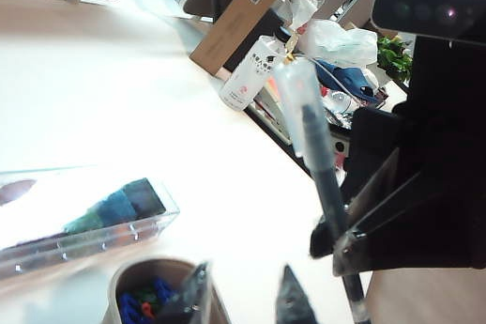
How far ahead along the tool axis is the pen container near [134, 274] from the TCP, in m?
The pen container near [134, 274] lies ahead of the gripper tips, along the gripper axis, by 0.194 m.
Does the pen container near [134, 274] lie left or right of the jaws?
To center on the pen container near [134, 274], the arm must translate left.
